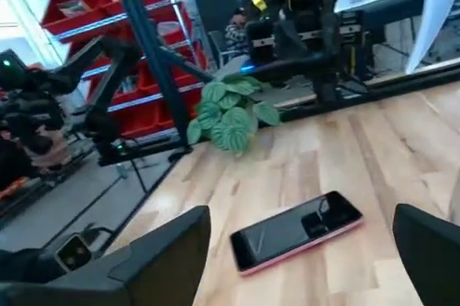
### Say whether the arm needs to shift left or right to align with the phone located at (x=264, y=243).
left

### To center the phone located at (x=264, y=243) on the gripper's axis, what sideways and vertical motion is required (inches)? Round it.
1 to the left, 6 down

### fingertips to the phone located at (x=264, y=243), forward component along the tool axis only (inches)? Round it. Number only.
8

